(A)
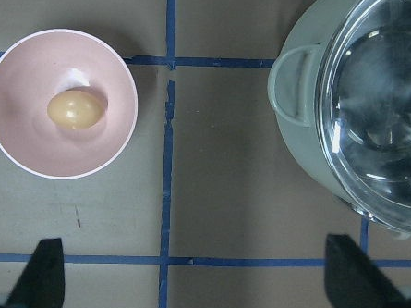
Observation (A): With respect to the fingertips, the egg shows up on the left side of the frame.
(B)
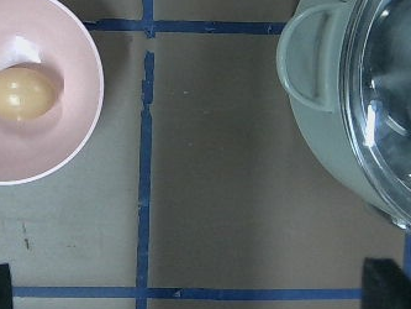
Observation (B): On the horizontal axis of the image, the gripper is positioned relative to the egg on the right.
